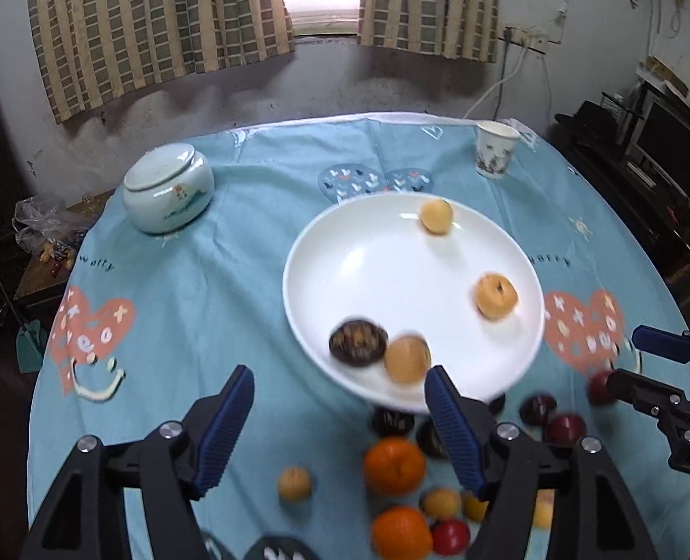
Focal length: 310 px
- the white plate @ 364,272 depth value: 0.318m
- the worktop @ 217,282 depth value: 0.313m
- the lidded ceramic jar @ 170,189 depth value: 0.327m
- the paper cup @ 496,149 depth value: 0.409m
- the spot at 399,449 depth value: 0.189m
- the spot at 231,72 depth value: 0.790m
